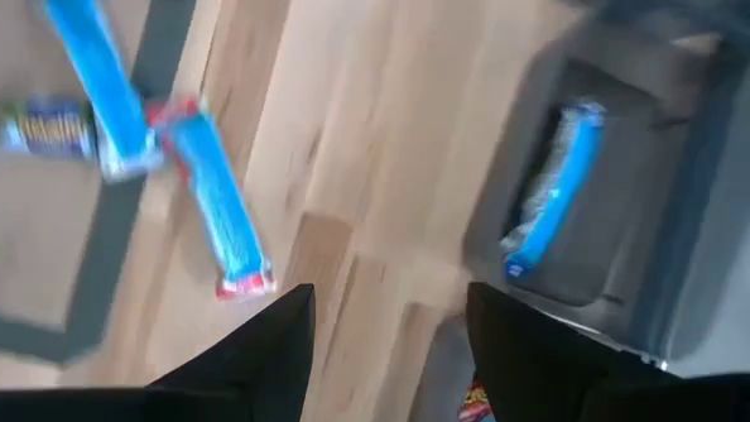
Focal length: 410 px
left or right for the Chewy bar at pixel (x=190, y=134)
For the Chewy bar at pixel (x=190, y=134), it's left.
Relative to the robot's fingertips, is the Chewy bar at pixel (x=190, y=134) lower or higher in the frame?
In the frame, the Chewy bar at pixel (x=190, y=134) appears higher than the robot's fingertips.
